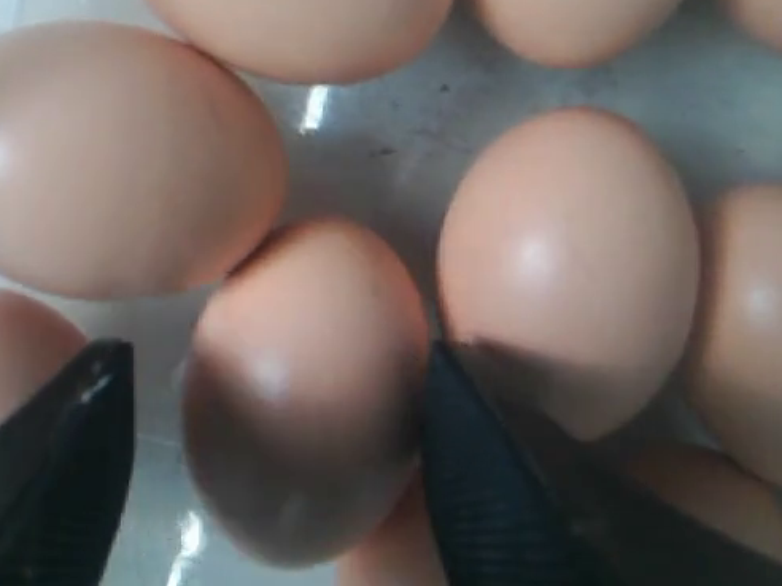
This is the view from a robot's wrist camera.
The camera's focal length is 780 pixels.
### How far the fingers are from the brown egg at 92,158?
Estimated at 47 mm.

